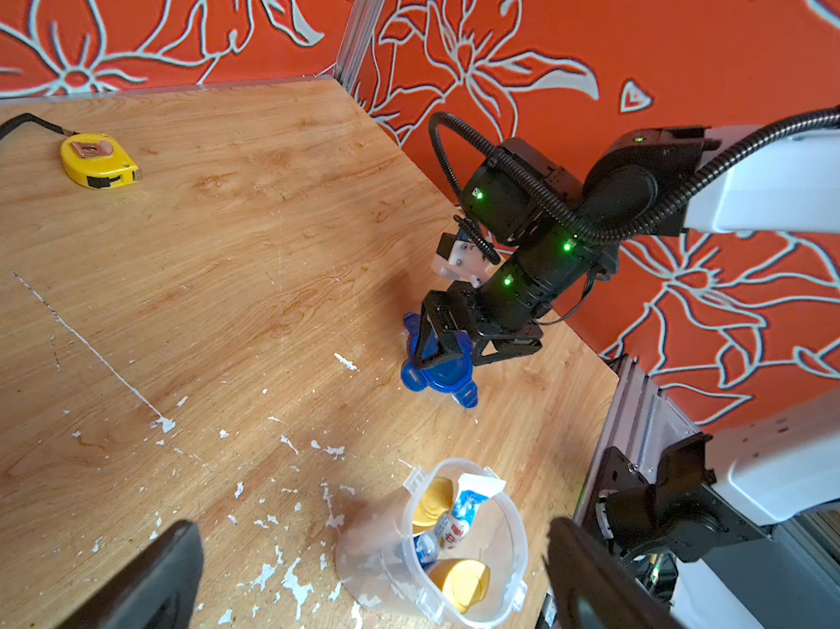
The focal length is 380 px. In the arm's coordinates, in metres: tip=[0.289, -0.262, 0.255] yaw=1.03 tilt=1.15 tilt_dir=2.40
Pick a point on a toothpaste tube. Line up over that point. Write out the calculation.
Toothpaste tube: at (477, 487)
Going straight down, the gripper lands at: (240, 593)
Error right in the image ≈ 0.111 m
Error up in the image ≈ 0.046 m
Image right, in the arm's axes = (cos(yaw), sin(yaw)) = (cos(1.03), sin(1.03)) = (0.515, 0.857)
Image up, in the arm's axes = (-sin(yaw), cos(yaw)) = (-0.857, 0.515)
Move = error right * image right + error up * image up = 0.111 * (0.515, 0.857) + 0.046 * (-0.857, 0.515) = (0.018, 0.119) m
New position = tip + move = (0.289, -0.262) + (0.018, 0.119) = (0.307, -0.143) m
Length of the move = sqrt(0.018^2 + 0.119^2) = 0.120 m
Lined up to begin with (within 0.02 m)? 0.120 >= 0.02, so no
